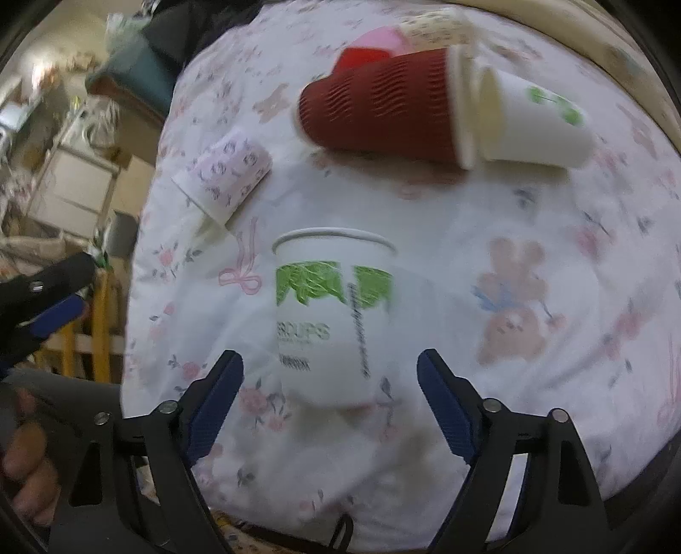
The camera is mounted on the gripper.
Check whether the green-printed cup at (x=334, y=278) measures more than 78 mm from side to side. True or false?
false
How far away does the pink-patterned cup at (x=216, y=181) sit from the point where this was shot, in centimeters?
17.6 cm
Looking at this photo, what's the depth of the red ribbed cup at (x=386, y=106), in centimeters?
12.3 cm
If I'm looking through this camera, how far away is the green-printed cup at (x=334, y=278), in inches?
4.5 in
